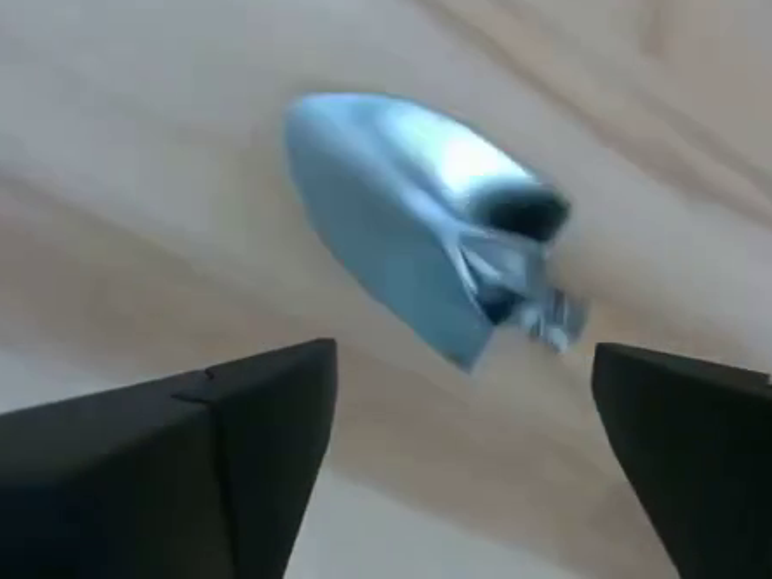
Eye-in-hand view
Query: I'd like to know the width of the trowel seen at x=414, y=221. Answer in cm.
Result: 4.5 centimetres
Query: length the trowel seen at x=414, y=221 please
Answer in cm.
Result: 9.0 centimetres
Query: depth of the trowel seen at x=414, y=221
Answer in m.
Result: 0.129 metres
